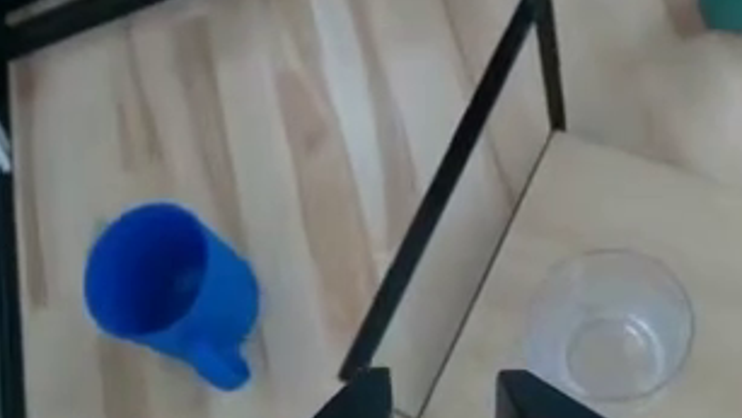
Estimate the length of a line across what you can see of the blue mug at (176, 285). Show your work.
True size ≈ 10.8 cm
Edge pixels: (96, 246), (252, 323)
Size in pixels = √((252 − 96)² + (323 − 246)²) = 174 px
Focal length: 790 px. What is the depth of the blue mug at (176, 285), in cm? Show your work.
Distance = focal length × true size / size in pixels = 790 × 10.8 / 174 = 49.0 cm
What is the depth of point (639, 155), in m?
0.513
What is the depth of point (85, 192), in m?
0.612
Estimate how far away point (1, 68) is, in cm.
67.5
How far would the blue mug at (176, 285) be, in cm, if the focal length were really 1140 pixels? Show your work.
Distance = focal length × true size / size in pixels = 1140 × 10.8 / 174 = 70.8 cm
